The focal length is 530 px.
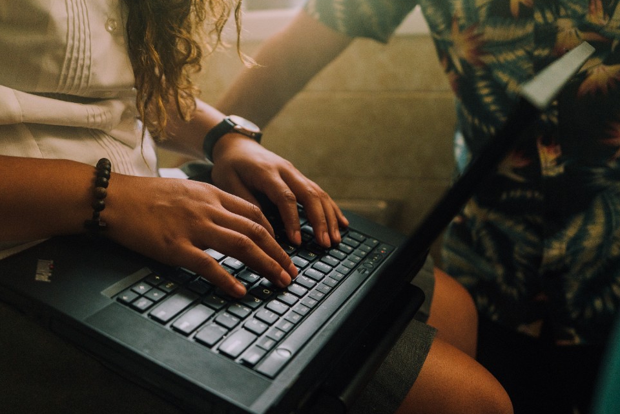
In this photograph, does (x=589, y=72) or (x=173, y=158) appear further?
(x=173, y=158)

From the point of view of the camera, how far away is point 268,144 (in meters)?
1.33

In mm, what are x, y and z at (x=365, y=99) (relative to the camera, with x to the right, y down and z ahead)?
(133, -258, 1293)

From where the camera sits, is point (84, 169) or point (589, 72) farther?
point (589, 72)

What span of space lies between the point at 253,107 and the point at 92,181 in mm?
384

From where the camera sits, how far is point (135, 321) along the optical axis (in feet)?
1.22

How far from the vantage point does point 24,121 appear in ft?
1.50

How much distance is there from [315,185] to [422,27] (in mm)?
759

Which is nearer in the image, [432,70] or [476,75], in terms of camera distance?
[476,75]

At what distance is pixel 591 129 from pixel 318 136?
0.72 meters

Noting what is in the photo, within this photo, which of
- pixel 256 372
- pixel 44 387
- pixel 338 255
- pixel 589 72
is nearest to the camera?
pixel 256 372

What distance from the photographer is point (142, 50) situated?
0.56m

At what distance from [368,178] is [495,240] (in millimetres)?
605

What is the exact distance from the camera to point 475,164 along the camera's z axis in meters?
0.31

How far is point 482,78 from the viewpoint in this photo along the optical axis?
730 mm

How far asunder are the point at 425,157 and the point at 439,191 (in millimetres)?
96

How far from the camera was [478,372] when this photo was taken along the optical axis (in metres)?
0.51

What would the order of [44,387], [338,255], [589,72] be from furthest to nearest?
[589,72]
[338,255]
[44,387]

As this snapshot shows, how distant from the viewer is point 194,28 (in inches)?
25.1

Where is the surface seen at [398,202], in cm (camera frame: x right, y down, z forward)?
(22, -1, 138)

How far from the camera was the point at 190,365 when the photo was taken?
341 mm

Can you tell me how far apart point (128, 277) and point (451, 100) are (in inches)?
40.7

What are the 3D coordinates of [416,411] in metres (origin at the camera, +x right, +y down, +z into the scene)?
(0.09, 0.17, 0.46)
